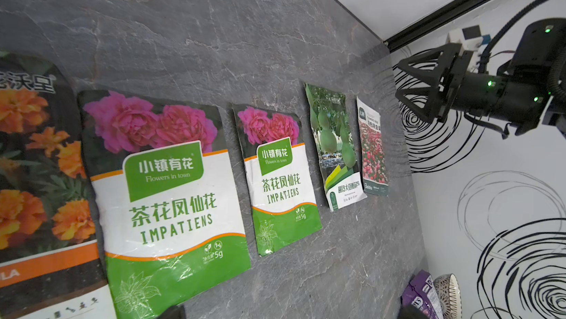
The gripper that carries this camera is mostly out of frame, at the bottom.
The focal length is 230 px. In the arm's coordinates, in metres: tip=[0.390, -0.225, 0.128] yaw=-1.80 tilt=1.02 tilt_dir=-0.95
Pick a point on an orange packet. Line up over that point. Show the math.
Orange packet: at (23, 186)
Spot straight below the gripper: (177, 278)
Error right in the picture ≈ -0.087 m
Error up in the picture ≈ 0.055 m
Picture right, in the arm's axes = (cos(yaw), sin(yaw)) = (cos(-1.80), sin(-1.80)) = (-0.227, -0.974)
Picture up, in the arm's axes = (-sin(yaw), cos(yaw)) = (0.974, -0.227)
Move = error right * picture right + error up * picture up = -0.087 * (-0.227, -0.974) + 0.055 * (0.974, -0.227) = (0.073, 0.072) m
Goal = tip + move = (0.390, -0.225) + (0.073, 0.072) = (0.463, -0.153) m
Distance to move = sqrt(0.073^2 + 0.072^2) = 0.103 m
Lined up before the move (within 0.02 m)? 0.103 >= 0.02, so no
